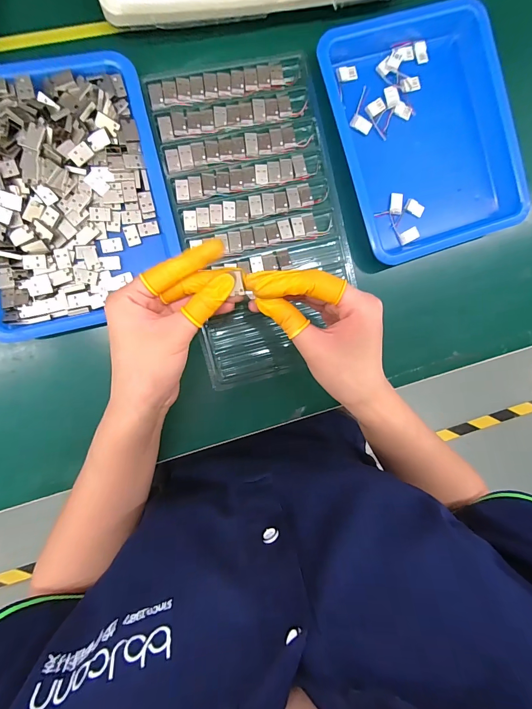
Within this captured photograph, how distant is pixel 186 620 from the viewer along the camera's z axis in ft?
0.590

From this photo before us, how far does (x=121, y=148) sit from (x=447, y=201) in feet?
1.056

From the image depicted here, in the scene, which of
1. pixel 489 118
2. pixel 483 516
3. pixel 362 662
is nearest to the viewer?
pixel 362 662

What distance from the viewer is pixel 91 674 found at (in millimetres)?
171

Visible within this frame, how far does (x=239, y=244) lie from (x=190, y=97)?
138mm

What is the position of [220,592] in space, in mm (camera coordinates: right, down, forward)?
(-25, 130, 189)

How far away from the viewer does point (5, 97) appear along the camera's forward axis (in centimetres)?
27.3

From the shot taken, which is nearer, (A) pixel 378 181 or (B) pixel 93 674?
(B) pixel 93 674

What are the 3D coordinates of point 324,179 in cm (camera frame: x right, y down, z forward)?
(5.8, -17.1, 32.8)

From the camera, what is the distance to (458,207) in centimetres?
35.4

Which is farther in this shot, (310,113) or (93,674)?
(310,113)

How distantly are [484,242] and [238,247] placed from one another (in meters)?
0.262

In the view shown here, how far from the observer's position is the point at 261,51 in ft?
1.029

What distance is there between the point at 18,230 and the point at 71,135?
0.091 meters

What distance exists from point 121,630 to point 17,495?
0.221m

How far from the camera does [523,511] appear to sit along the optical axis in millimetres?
274

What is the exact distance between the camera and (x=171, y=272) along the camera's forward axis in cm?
23.7

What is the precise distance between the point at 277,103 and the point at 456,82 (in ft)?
0.609

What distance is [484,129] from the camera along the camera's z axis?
0.337 metres

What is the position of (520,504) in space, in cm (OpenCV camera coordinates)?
(21.4, 12.6, 28.4)

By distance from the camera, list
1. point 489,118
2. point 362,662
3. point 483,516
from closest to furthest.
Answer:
point 362,662
point 483,516
point 489,118

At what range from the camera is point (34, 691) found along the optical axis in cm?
17.9

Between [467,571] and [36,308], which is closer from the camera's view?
[467,571]
